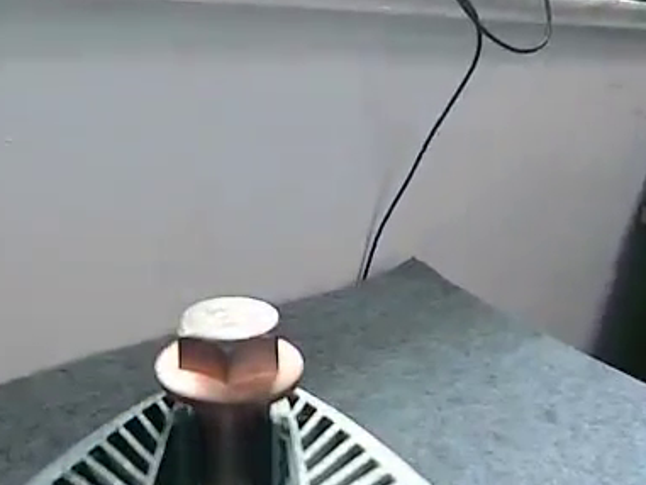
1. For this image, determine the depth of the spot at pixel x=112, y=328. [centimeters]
Roughly 45.8 cm.
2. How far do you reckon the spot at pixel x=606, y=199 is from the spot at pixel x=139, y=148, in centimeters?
Roughly 66.4 cm.
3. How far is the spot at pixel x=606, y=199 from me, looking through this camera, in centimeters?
Roughly 94.4 cm.
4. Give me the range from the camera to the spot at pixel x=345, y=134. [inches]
Roughly 22.3 in.
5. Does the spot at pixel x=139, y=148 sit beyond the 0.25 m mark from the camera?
Yes.
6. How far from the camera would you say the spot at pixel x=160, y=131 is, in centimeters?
Roughly 44.6 cm.
